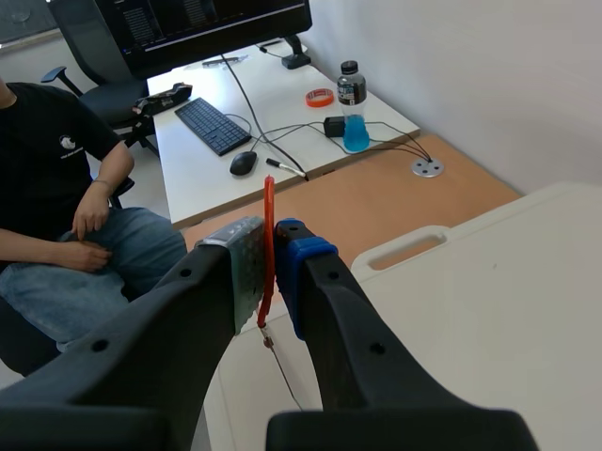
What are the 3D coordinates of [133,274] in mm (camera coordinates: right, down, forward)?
(-525, 156, 1106)

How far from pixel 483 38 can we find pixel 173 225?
2.566 ft

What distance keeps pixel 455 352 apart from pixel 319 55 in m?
1.391

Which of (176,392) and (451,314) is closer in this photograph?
(176,392)

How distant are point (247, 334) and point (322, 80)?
109.5cm

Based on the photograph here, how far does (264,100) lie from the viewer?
1.256 metres

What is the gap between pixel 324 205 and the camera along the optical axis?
0.856 m

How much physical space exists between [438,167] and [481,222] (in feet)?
1.479

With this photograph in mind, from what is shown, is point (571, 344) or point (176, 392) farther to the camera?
point (571, 344)

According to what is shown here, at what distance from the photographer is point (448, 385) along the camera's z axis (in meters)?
0.334

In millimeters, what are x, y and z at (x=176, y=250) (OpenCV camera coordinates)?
(-406, 84, 1144)

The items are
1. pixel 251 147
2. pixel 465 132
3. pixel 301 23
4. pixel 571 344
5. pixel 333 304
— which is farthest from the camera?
pixel 301 23

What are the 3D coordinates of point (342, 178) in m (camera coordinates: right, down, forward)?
(0.088, -0.109, 0.908)

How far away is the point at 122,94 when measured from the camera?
7.283 ft

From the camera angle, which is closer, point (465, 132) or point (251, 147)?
point (465, 132)

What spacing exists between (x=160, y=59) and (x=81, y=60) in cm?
168.1

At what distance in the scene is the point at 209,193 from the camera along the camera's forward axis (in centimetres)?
94.2

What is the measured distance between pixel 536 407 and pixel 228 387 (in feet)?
0.917

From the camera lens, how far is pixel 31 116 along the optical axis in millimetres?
1010

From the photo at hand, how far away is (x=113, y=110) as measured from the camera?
2110mm

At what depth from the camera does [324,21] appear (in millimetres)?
1319

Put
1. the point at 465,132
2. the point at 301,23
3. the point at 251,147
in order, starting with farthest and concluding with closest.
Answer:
the point at 301,23 → the point at 251,147 → the point at 465,132

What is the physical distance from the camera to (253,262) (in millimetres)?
117
